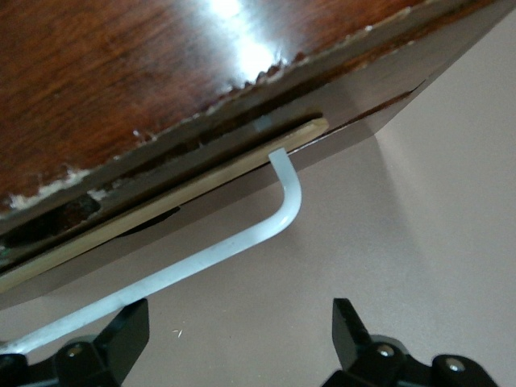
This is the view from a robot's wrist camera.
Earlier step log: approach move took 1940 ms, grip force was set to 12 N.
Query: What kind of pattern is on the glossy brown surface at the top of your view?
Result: Streaky wood grain
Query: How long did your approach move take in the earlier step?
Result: 1940 ms
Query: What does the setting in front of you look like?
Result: It looks like a close-up of worn furniture with a chipped edge, next to a plain greyish surface.
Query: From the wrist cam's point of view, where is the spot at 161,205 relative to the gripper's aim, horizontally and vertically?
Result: 0.030 m to the left and 0.061 m up
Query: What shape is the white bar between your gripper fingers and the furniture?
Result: A long rod with a bent end
